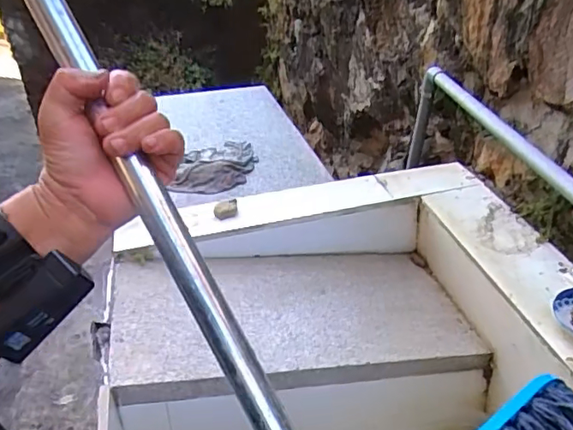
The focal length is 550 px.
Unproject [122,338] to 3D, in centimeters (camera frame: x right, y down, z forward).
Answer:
(-20.6, 15.6, 70.0)

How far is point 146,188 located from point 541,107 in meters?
0.679

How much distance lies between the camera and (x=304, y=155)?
1.356 meters

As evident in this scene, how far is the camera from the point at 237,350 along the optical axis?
36.9 centimetres

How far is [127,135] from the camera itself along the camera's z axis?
1.246ft

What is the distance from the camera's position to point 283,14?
2235 mm

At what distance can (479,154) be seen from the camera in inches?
38.21

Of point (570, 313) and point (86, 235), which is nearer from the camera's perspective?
point (86, 235)

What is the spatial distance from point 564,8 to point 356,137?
93.4cm

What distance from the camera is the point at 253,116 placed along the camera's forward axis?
5.163 feet

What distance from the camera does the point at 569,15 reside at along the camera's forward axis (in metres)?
0.705

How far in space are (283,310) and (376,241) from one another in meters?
0.241

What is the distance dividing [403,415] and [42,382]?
480 millimetres

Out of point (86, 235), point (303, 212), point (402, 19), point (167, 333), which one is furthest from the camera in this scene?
point (402, 19)

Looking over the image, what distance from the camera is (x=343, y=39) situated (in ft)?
5.247

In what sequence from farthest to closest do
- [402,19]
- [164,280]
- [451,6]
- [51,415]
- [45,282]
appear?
1. [402,19]
2. [451,6]
3. [164,280]
4. [51,415]
5. [45,282]

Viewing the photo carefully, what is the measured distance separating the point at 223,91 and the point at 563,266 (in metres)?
1.255

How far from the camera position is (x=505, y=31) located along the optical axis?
33.50 inches

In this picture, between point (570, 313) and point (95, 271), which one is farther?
point (95, 271)

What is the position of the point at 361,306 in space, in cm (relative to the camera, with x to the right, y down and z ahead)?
(11.3, 13.7, 81.2)

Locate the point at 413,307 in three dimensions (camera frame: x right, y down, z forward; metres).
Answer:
(0.193, 0.142, 0.820)

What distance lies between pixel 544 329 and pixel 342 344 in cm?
25.5
